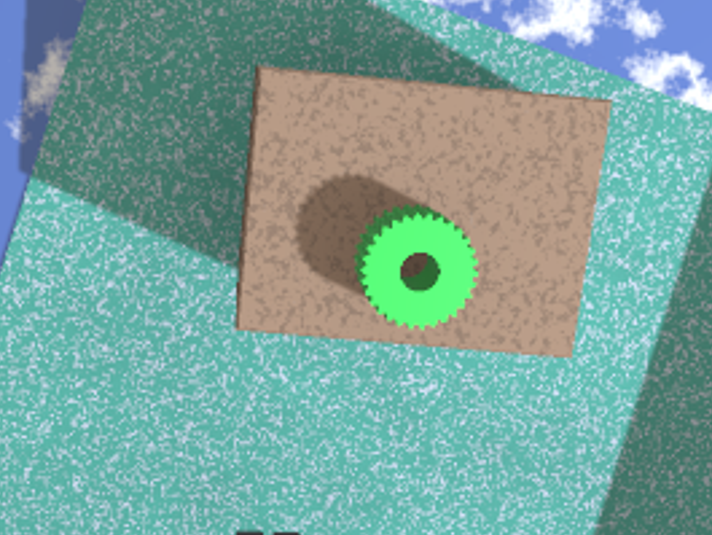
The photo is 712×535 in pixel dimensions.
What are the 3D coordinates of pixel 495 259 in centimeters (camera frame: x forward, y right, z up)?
(27.9, 3.6, 0.2)

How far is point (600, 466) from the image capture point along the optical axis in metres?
0.385

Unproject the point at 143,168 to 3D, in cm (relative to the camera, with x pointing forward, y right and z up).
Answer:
(34.9, -7.1, 3.3)

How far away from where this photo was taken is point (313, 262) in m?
0.274

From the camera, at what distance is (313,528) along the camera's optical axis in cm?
37.8

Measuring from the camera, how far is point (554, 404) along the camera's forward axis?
0.379m

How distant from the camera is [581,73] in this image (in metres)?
0.358

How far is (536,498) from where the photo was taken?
1.262 ft

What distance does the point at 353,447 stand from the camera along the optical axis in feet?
1.227

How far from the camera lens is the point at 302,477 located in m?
0.374
